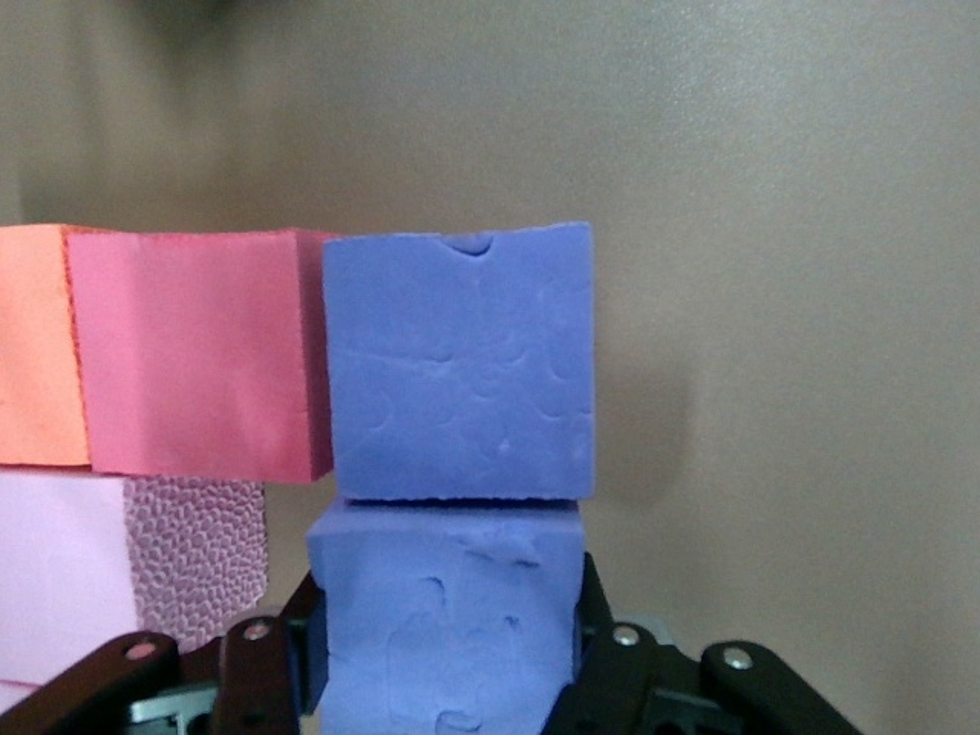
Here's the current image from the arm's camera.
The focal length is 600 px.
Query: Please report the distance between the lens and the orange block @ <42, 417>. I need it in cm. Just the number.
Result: 14.7
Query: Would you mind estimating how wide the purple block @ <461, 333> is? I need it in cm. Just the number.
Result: 5.7
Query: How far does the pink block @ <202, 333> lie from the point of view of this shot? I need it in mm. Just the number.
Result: 137
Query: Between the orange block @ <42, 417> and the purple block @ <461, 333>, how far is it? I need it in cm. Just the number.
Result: 11.0
